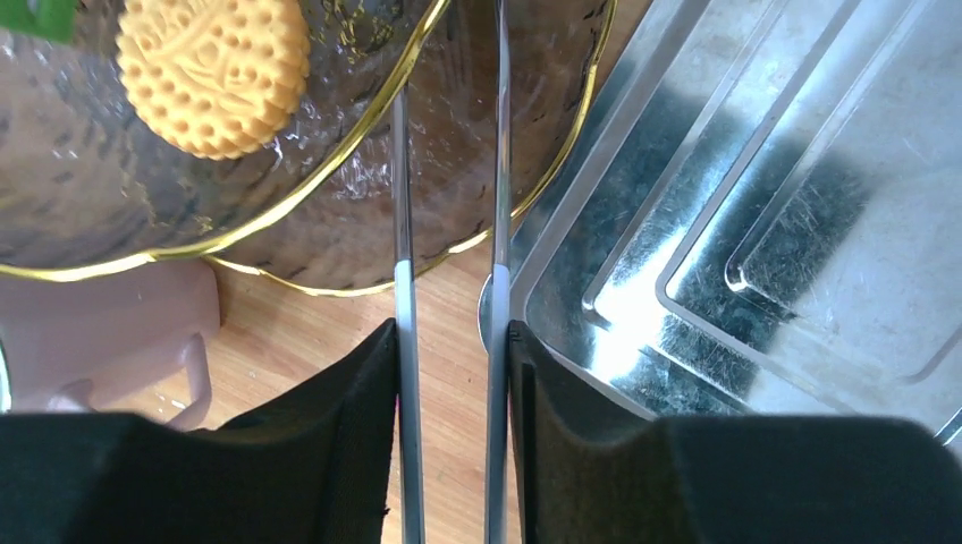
Query: Position of the orange fish biscuit w.r.t. the fingertips, camera axes x right, y down, z forward, in centimeters.
Result: [-5.4, -6.7, -4.0]
